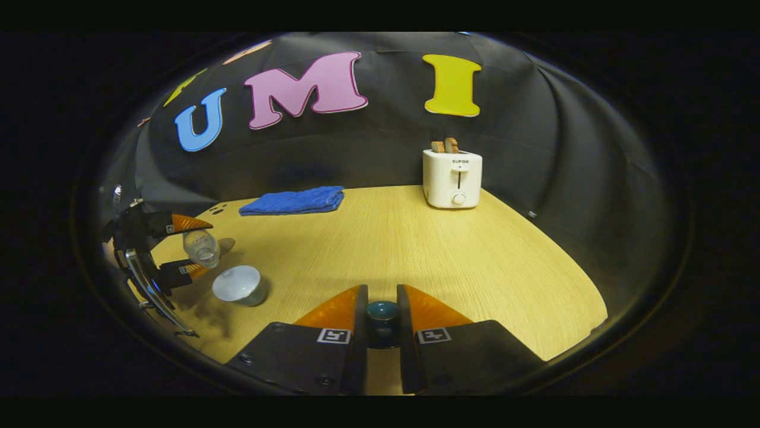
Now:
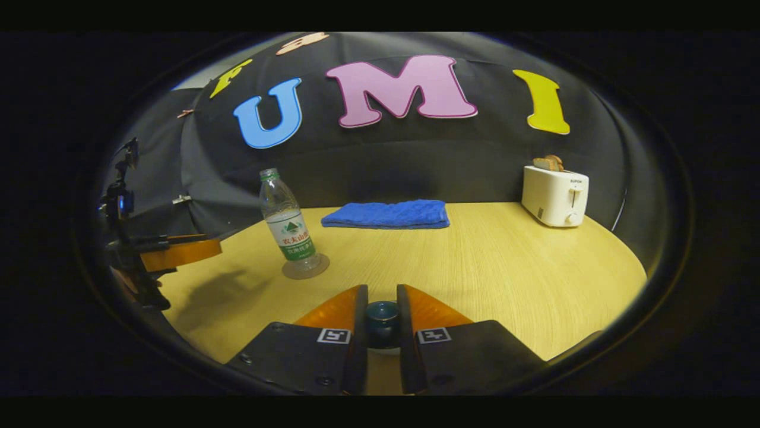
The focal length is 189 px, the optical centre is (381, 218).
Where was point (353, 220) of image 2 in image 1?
[261, 208]
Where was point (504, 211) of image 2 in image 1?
[401, 194]
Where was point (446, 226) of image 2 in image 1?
[333, 209]
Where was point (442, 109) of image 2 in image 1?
[334, 104]
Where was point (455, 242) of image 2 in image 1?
[333, 224]
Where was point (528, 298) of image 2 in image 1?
[372, 273]
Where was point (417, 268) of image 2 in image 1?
[292, 246]
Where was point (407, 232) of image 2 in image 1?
[300, 217]
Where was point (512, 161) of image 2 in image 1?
[411, 146]
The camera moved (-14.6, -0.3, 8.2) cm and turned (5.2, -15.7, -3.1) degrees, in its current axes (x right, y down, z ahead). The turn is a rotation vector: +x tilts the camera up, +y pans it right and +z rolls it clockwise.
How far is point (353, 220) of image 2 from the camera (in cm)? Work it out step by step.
Match in image 1: (261, 208)
Lens distortion: too large to triangulate
Depth ≈ 53.3 cm
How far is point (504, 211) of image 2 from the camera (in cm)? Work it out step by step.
Match in image 1: (401, 194)
Lens distortion: too large to triangulate
Depth ≈ 47.9 cm
